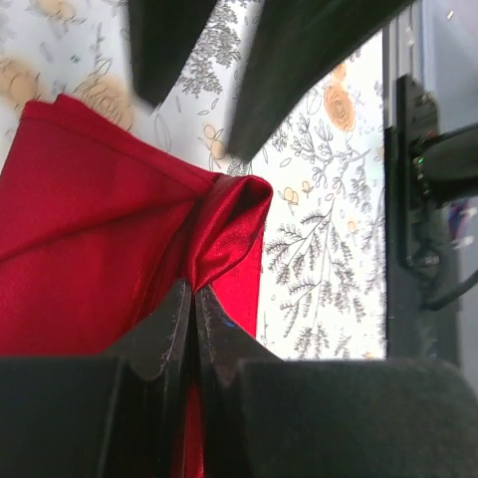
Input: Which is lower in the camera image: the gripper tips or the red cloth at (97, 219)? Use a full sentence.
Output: In the camera image, the gripper tips appear lower than the red cloth at (97, 219).
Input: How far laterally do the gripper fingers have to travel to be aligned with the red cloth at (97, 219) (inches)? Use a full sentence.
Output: The sideways correction needed to align the end effector with the red cloth at (97, 219) is 1.6 in to the left.
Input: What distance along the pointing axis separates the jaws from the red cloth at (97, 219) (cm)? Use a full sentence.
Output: For the fingertips to be even with the red cloth at (97, 219), the arm must advance 2.8 cm.
